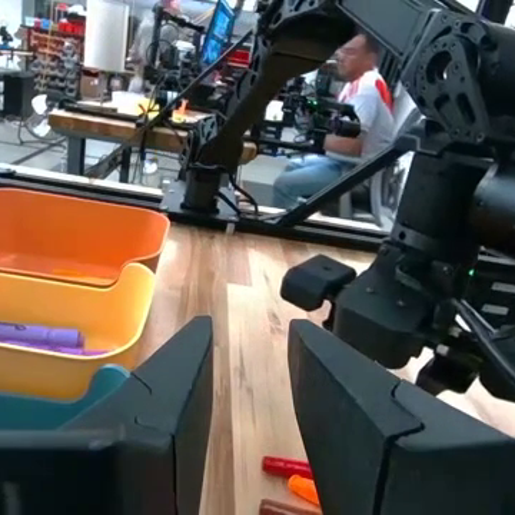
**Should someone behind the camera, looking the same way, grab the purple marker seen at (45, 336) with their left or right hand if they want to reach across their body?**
right

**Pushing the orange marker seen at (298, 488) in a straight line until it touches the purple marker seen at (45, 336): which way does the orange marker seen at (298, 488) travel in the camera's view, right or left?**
left

